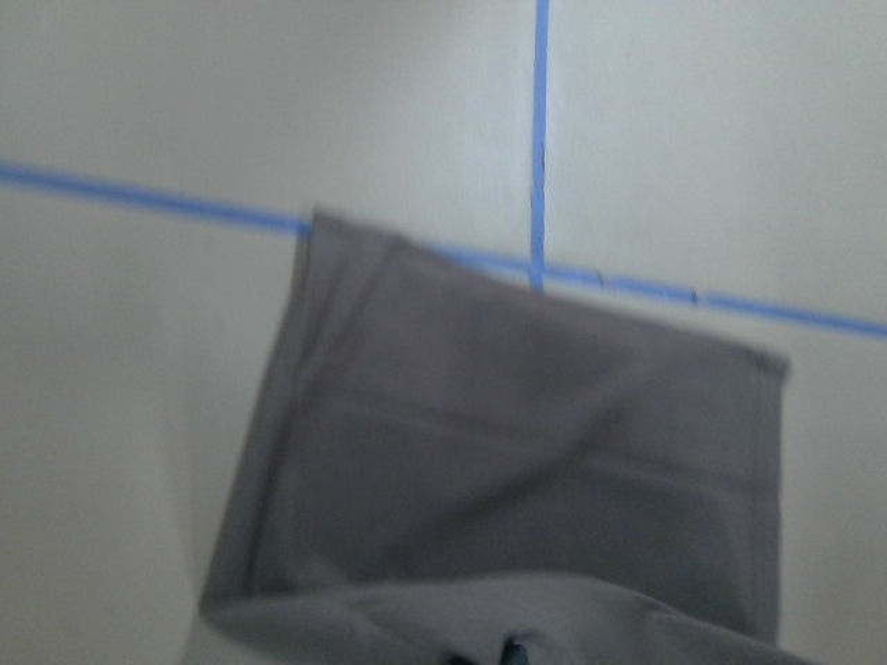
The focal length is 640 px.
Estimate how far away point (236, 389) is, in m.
0.374
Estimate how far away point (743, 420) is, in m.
0.445
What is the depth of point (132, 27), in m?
0.420
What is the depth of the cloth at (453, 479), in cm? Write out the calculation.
Actual size ≈ 34.6 cm
Edges: (254, 422), (778, 573)
Apparent size = sqrt((778 - 254)^2 + (573 - 422)^2) = 545 px
Distance from the camera = focal length * actual size / apparent size = 640 * 34.6 / 545 = 40.6 cm
